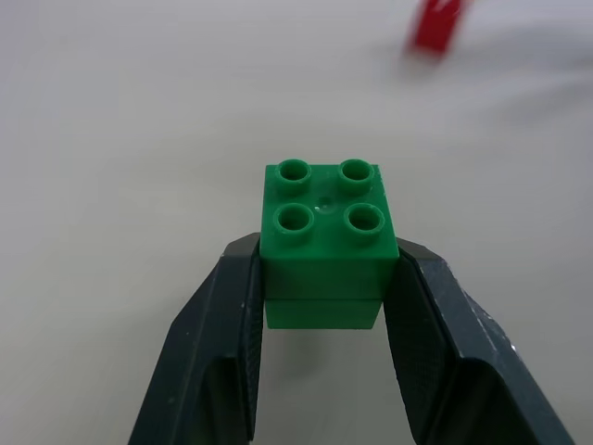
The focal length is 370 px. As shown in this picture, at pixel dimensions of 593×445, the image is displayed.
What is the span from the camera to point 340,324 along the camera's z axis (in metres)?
0.098

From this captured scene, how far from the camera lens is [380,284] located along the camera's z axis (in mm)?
86

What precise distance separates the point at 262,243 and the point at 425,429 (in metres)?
0.049

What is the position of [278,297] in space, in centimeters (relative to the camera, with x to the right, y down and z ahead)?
(-0.4, 1.8, 9.0)

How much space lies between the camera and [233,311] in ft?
0.212

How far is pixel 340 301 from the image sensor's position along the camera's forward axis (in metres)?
0.091

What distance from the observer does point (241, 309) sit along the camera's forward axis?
0.213ft

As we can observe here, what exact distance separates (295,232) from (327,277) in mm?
14

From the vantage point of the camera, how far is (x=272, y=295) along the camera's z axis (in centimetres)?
8.9

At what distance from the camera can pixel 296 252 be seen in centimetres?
8.0

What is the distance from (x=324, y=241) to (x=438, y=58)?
0.230 metres

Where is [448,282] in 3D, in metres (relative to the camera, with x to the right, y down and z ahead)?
(0.029, 0.011, 0.070)

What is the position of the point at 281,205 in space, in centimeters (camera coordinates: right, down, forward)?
(-0.4, -0.4, 8.9)

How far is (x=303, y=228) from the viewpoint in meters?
0.080

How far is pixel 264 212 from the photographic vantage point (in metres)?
0.089
